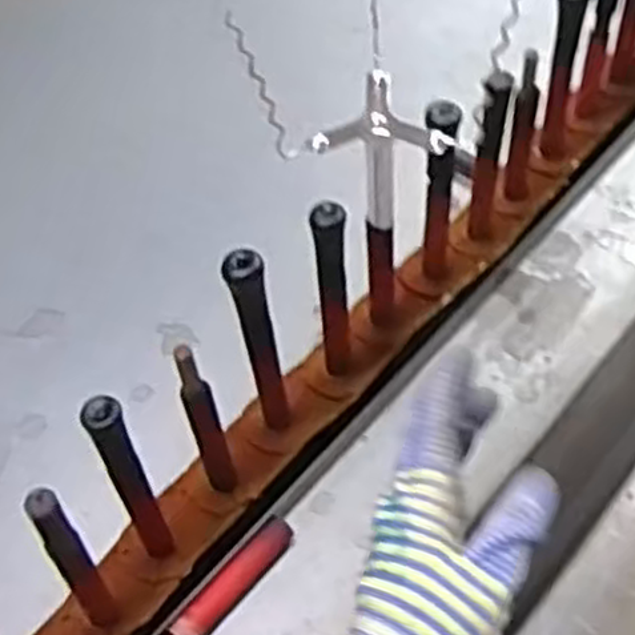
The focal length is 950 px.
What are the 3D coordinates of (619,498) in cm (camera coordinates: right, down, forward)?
(24.1, 14.4, 76.5)

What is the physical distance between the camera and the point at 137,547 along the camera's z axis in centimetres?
54.8

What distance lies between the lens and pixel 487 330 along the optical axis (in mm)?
651

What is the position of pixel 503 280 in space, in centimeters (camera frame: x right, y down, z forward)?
(13.3, -2.7, 67.9)

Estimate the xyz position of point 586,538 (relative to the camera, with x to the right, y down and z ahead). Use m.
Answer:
(0.209, 0.172, 0.747)

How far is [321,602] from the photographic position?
54.2cm

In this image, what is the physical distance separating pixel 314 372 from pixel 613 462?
0.976ft

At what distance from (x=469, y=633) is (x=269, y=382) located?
21.5 cm

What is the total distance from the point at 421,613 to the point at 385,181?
0.799 feet

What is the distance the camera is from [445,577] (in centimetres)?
39.8

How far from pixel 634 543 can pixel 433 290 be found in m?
0.27

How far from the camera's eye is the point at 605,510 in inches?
29.87

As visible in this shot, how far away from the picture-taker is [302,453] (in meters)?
0.58

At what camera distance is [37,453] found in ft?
2.05

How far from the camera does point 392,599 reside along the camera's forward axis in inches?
15.89

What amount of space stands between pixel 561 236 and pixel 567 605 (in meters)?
0.28

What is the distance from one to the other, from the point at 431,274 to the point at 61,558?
31.8 centimetres

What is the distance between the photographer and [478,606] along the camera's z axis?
394mm
